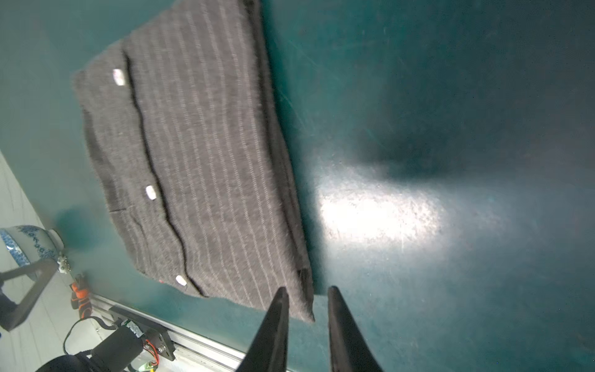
Looking at this photo, is pixel (394,14) farther from the camera than pixel (231,69)? no
Estimate the camera's range to pixel (91,354). Roughly is fine. approximately 353 mm
Quick one: pixel (245,16) nearer the lens than pixel (264,313)? yes
Estimate the distance that separates pixel (245,16) and pixel (394,14). Roughly is fine. approximately 81 mm
When you look at this picture and think about how far things are from the camera, which would you say is nearer, pixel (519,100) or pixel (209,15)? pixel (519,100)
how far between pixel (519,100) and pixel (209,15)
Roughly is fine. approximately 170 mm
Now find how far pixel (264,313) is from pixel (91,354). Roughly is fine. approximately 364 mm
